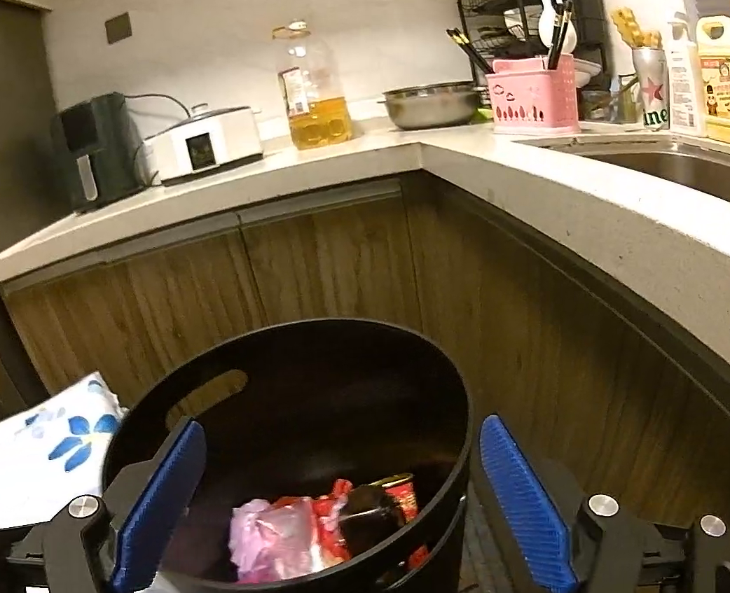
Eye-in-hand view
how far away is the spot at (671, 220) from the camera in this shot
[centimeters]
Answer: Approximately 18.0 cm
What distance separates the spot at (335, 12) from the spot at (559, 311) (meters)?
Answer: Approximately 1.137 m
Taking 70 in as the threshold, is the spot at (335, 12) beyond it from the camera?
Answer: No
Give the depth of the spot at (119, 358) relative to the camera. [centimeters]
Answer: Approximately 81.0 cm
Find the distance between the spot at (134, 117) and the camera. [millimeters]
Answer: Approximately 1095 mm
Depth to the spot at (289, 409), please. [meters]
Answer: Approximately 0.358 m
